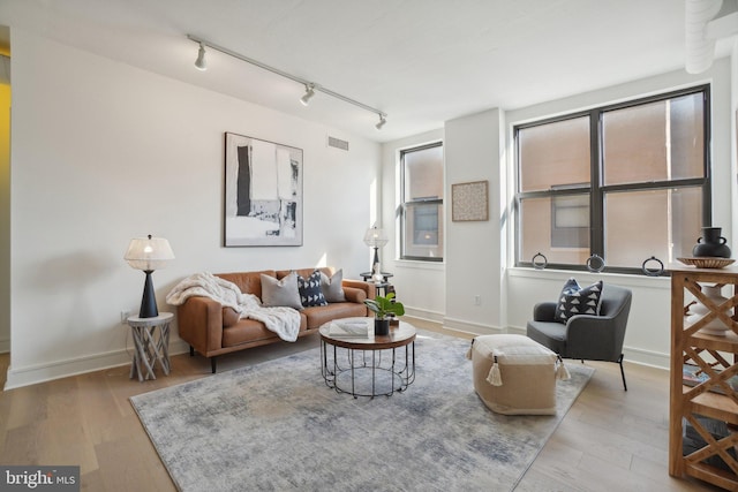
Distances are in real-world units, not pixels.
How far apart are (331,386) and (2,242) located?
148 inches

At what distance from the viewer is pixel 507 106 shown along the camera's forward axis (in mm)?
4203

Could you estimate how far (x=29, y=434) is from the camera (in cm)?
208

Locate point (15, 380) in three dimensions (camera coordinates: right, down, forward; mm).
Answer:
(-2828, 1080, 2744)

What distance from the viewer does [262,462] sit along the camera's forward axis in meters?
1.84

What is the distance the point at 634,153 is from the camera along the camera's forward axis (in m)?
3.57

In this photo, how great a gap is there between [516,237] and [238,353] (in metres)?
3.61

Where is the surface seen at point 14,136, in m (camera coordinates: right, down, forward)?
(-2.84, -0.88, 2.74)

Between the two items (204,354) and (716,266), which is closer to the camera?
(716,266)

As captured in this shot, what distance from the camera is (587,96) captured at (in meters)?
3.77

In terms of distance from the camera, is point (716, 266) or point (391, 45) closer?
point (716, 266)

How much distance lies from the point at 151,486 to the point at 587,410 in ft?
8.88

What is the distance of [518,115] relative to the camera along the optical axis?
4.27m

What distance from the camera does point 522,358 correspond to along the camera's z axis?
234 cm

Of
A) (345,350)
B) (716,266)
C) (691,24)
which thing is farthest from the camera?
(345,350)

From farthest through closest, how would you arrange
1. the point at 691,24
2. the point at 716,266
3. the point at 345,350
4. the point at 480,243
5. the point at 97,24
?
the point at 480,243, the point at 345,350, the point at 97,24, the point at 691,24, the point at 716,266

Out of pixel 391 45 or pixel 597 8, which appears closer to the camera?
pixel 597 8

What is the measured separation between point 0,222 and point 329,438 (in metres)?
4.11

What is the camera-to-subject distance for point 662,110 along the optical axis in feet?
11.3

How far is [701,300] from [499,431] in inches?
50.9

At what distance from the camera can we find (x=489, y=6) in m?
2.39

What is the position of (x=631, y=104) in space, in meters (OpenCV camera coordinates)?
(2.74, -1.48, 3.58)

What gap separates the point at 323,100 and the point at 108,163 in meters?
2.28
